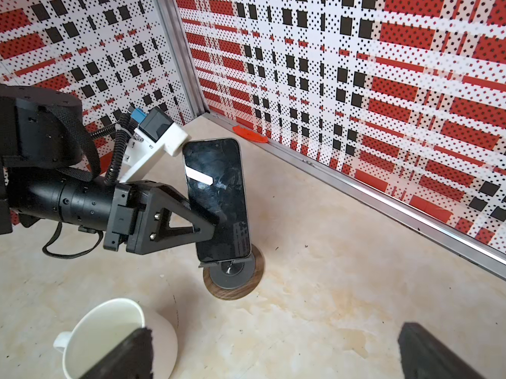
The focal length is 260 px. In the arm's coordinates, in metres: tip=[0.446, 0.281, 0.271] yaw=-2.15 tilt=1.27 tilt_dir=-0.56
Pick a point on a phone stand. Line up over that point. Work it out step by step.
Phone stand: at (232, 279)
Going straight down, the gripper lands: below the picture
Offset right in the picture ≈ -0.077 m
Offset up in the picture ≈ 0.167 m
Picture right, in the arm's axes = (cos(yaw), sin(yaw)) = (cos(-2.15), sin(-2.15)) = (-0.547, -0.837)
Picture up, in the arm's axes = (-sin(yaw), cos(yaw)) = (0.837, -0.547)
Move = offset right × picture right + offset up × picture up = -0.077 × (-0.547, -0.837) + 0.167 × (0.837, -0.547) = (0.182, -0.027) m
Target = tip + move = (0.446, 0.281) + (0.182, -0.027) = (0.628, 0.254) m
Distance to move = √(0.182² + (-0.027)²) = 0.184 m
Lined up to begin with (within 0.02 m)? 0.184 ≥ 0.02, so no
